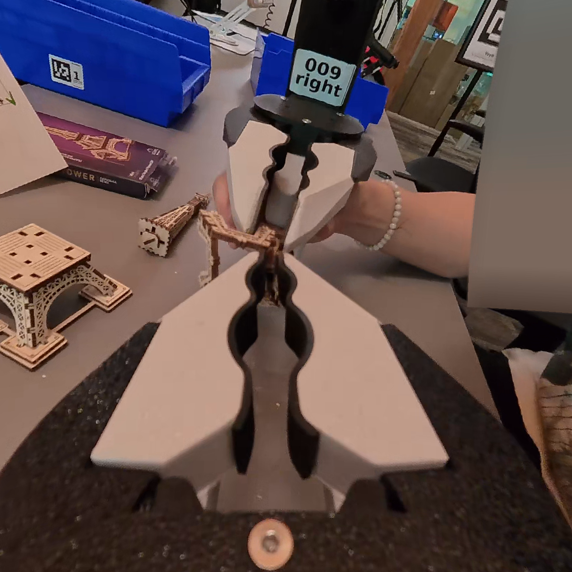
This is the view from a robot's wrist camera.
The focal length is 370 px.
Operator: For the table seen at 379,283 and point 448,64, whose distance to the camera is larger?
Robot: Point 448,64
Operator: which one closer to camera, point 399,368 or point 564,512?
Robot: Point 399,368
Operator: How far from the camera would you say point 449,414 is in millimetres? A rough figure will do. Write numbers in words.
Robot: Seventy-three millimetres
Operator: Estimate the camera's range to point 412,223. I need it in millimetres. A rough figure will do. Write numbers in words.
Robot: Three hundred fifty-six millimetres
Operator: What depth would a depth sensor at the camera report for point 225,341 in millimetres? A rough figure will do. Write numbers in words.
Robot: Ninety millimetres
Operator: What distance is there between point 225,341 and the table seen at 379,283 in millimetres? A rough figure will do. Write numbers in words.
Robot: Three hundred nine millimetres
